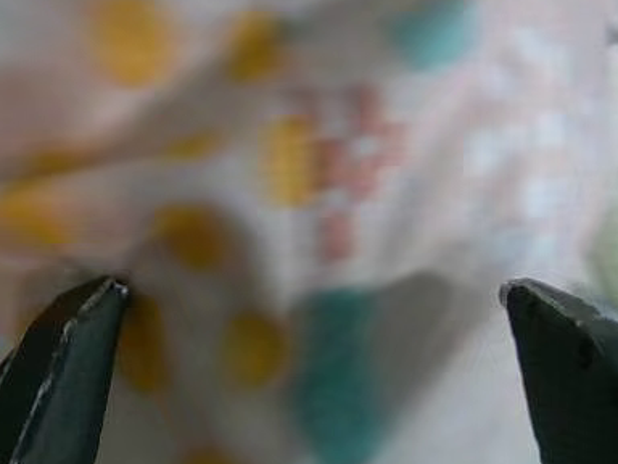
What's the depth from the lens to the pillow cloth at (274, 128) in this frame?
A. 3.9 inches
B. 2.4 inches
A
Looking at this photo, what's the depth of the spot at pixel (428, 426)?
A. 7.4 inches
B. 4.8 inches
B
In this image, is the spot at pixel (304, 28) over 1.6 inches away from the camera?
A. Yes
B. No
A
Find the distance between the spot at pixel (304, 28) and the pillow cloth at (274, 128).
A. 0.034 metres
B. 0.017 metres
B
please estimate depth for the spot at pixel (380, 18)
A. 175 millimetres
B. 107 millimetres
B
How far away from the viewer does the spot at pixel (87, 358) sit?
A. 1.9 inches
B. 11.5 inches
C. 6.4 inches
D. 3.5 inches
D
